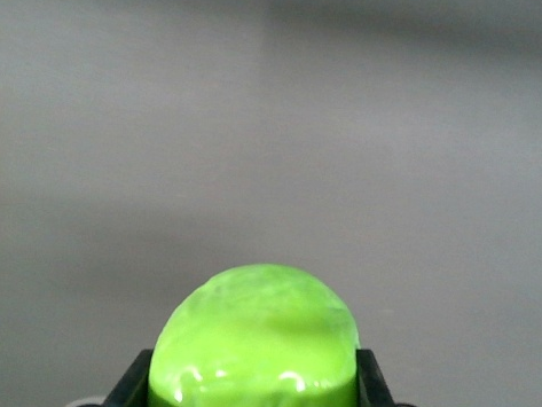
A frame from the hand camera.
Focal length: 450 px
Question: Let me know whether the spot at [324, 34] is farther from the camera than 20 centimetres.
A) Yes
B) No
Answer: A)

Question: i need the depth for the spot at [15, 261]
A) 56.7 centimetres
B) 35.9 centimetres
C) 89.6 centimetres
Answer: A)

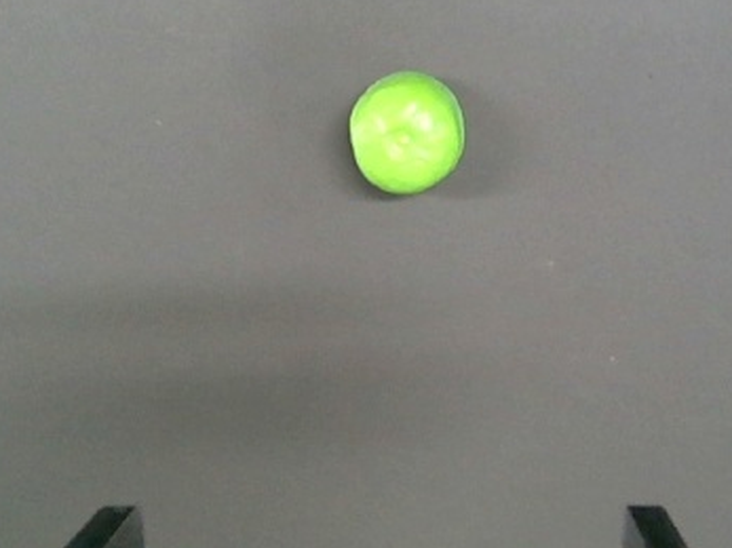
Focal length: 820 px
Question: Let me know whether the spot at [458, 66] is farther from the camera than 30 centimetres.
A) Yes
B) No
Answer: A)

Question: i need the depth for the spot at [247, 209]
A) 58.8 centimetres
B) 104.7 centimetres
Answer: A)

